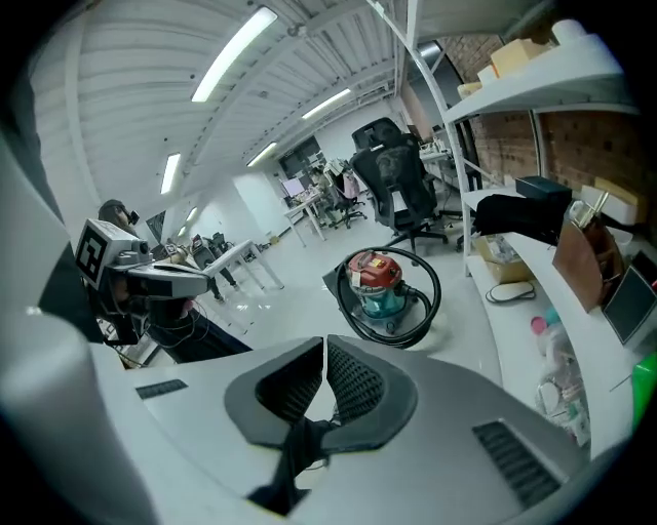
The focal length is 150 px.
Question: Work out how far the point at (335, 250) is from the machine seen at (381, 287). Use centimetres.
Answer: about 158 centimetres

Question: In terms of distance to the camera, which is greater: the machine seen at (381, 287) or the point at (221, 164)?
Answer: the point at (221, 164)

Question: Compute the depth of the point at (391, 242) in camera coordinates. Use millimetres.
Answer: about 1557 millimetres

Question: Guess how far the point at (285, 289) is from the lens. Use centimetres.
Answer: about 202 centimetres

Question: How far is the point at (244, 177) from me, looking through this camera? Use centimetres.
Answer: about 432 centimetres

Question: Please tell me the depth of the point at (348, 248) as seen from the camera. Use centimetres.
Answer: about 220 centimetres

